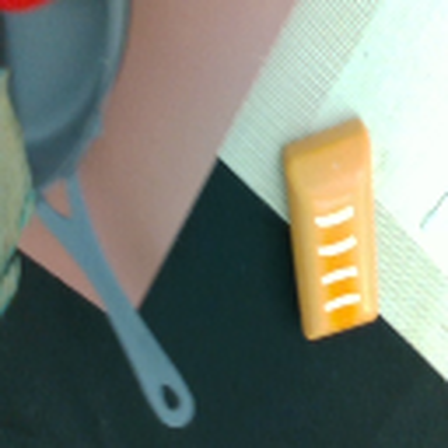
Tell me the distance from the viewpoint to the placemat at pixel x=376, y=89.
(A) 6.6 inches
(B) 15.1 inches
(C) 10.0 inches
C
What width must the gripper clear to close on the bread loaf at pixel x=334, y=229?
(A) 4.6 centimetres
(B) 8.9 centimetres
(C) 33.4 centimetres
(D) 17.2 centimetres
A
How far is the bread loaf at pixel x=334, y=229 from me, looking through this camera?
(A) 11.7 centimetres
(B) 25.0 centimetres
B
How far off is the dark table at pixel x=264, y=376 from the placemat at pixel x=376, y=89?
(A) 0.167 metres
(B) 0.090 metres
A
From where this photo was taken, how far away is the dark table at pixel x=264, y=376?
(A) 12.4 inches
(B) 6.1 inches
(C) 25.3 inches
A
